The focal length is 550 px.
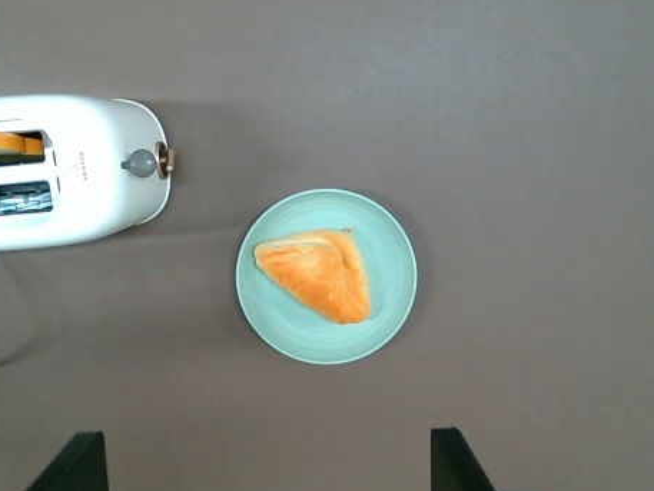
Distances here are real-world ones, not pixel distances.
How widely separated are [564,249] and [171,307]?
45.4 centimetres

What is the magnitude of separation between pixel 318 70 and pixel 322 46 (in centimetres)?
2.6

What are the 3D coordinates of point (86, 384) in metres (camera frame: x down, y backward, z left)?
(0.167, -0.654, 0.289)

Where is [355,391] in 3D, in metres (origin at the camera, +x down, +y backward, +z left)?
(0.173, -0.657, -0.033)

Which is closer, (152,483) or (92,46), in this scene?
(92,46)

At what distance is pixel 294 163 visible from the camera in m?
0.608

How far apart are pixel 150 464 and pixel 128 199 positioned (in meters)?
0.368

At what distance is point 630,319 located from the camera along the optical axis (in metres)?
0.644

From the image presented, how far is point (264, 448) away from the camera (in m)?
0.670

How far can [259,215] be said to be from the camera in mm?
619

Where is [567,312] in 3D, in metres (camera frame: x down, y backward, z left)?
(0.077, -0.642, -0.276)

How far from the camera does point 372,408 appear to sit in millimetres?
661

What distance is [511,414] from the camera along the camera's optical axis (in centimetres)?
66.3

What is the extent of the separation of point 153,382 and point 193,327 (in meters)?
0.087

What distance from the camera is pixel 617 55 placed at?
59.0cm

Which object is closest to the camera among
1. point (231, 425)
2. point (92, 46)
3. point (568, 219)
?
point (92, 46)

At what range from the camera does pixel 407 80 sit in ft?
1.946

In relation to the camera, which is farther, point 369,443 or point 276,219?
point 369,443

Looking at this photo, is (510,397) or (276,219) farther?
(510,397)

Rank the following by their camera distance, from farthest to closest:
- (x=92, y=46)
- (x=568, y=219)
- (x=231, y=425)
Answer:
(x=231, y=425), (x=568, y=219), (x=92, y=46)

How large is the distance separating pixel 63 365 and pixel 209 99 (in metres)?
0.361

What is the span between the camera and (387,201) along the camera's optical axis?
61.7cm

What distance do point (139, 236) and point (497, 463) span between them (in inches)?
19.80
